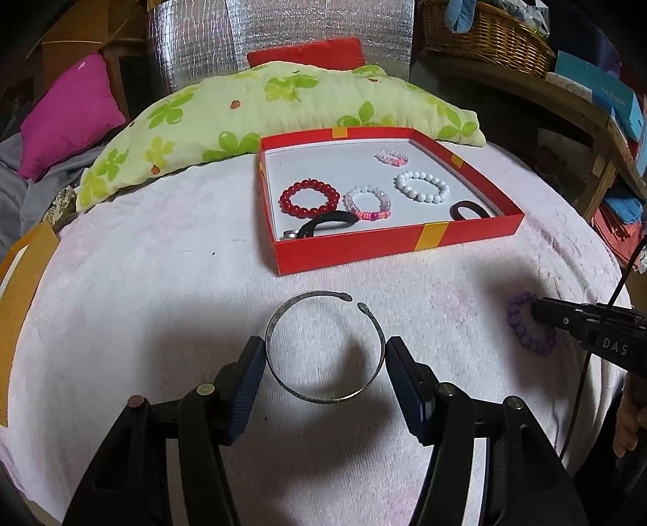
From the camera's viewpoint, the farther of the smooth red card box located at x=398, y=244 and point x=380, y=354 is the smooth red card box located at x=398, y=244.
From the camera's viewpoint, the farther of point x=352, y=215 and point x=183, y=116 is point x=183, y=116.
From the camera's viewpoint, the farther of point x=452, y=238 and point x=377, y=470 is point x=452, y=238.
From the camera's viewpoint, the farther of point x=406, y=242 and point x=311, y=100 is point x=311, y=100.
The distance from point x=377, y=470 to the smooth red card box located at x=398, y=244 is 160 millimeters.
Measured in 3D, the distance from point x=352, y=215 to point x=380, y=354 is 129 millimeters.
